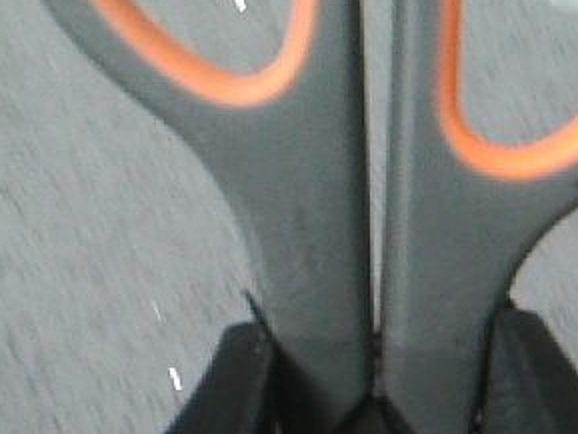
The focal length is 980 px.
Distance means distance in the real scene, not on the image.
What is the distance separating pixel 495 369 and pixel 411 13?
4.2 cm

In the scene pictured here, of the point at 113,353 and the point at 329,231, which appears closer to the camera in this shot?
the point at 329,231

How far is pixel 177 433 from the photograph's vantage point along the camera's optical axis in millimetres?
91

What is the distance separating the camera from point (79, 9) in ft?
0.372

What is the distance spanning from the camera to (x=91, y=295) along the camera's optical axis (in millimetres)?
387

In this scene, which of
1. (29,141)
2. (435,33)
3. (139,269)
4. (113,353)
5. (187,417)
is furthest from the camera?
(29,141)

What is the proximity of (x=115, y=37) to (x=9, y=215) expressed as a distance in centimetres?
33.2

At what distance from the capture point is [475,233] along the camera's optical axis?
0.123 m

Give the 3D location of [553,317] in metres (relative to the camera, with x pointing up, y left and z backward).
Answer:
(-0.034, -0.090, -0.332)

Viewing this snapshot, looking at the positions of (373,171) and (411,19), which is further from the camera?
(373,171)

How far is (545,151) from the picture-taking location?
4.95 inches

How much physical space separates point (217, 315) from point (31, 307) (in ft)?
0.246

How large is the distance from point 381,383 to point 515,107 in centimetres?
29.9

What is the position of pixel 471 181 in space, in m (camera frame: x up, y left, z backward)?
(0.004, -0.023, -0.122)

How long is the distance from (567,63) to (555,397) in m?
0.350

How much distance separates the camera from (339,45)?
4.37 inches

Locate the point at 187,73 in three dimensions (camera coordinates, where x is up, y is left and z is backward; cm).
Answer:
(1.7, 1.2, -11.4)

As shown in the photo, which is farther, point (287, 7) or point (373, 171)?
point (287, 7)

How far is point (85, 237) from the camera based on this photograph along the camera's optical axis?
1.348 ft

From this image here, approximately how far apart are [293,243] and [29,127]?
0.374 metres

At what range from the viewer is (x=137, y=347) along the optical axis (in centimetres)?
36.5

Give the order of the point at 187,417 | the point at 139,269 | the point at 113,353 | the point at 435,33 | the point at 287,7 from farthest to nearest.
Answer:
the point at 287,7
the point at 139,269
the point at 113,353
the point at 435,33
the point at 187,417

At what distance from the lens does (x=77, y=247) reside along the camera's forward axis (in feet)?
1.336
